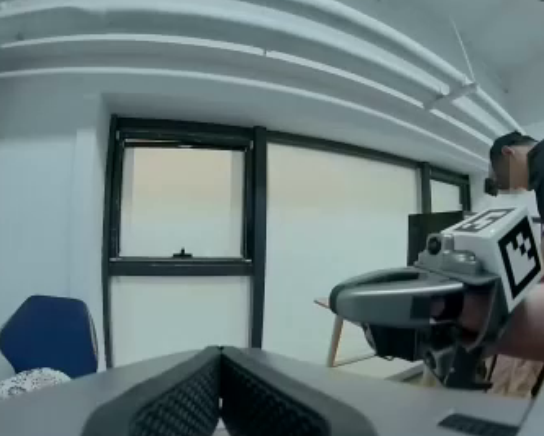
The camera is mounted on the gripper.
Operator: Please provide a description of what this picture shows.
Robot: The picture shows a wide-angle view of a white room with dark-framed windows, a blue chair at the left, gripper jaws at the bottom edge, and a person at the right near a grey gripper device bearing black-and-white square markers.
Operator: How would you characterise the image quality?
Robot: The image is evenly lit but rather soft, with noticeable wide-angle distortion.
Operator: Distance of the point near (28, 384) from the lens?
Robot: 52.5cm
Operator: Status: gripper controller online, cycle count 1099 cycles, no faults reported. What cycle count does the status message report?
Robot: 1099 cycles
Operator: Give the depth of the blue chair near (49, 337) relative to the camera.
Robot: 64.2cm
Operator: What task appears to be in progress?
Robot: Operating a hand-held gripper device
